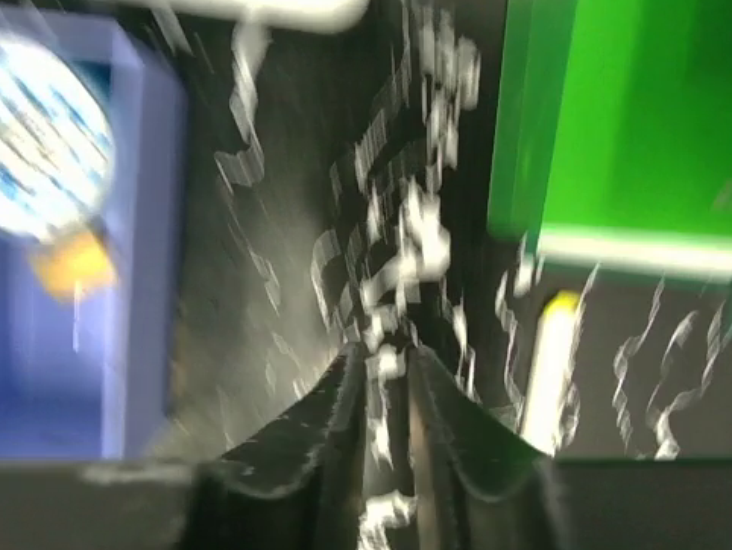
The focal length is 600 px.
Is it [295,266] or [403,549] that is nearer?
[295,266]

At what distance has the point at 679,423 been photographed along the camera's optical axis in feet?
0.942

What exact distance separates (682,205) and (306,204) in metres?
0.171

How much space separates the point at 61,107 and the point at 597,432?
26.8 cm

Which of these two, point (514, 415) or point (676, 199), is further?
point (514, 415)

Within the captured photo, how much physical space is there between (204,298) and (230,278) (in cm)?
1.6

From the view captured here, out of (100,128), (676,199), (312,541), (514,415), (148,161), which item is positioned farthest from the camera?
(514,415)

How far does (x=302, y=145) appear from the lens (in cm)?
26.9

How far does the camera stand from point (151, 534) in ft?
0.106

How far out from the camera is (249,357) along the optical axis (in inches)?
11.24

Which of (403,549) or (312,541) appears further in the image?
(403,549)

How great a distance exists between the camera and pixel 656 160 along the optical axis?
261mm

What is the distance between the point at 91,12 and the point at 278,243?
12.7cm

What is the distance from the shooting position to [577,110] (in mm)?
259

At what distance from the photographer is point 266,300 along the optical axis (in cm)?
28.1

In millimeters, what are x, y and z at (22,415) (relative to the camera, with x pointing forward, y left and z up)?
(267, 152, -62)

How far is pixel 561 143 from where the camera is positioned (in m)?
0.262

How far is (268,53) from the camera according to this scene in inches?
10.35

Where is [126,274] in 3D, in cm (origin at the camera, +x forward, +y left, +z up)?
(22.2, 8.8, 0.0)

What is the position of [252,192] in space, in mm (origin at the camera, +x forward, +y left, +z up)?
(273, 51, 37)

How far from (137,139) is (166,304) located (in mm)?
87

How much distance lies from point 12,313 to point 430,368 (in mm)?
234

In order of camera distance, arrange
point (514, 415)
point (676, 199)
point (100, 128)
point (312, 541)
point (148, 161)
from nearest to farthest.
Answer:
point (312, 541) < point (100, 128) < point (148, 161) < point (676, 199) < point (514, 415)
